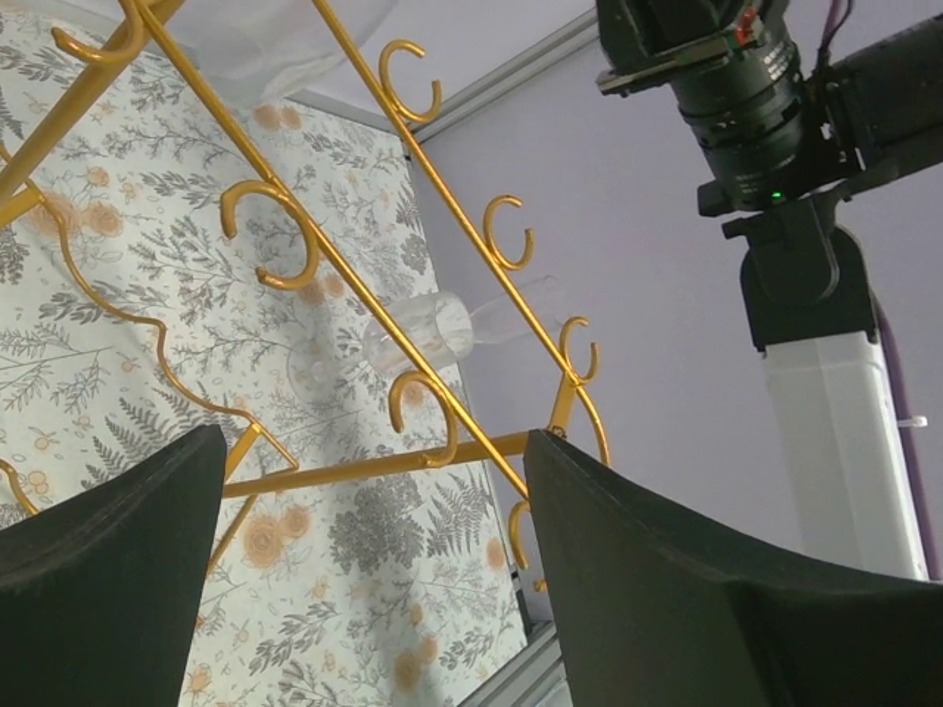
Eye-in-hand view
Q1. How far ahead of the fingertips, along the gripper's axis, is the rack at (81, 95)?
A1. 15.5 cm more.

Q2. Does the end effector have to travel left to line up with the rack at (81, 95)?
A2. Yes

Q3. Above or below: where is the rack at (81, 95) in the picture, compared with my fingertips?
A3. The rack at (81, 95) appears above the fingertips in the picture.

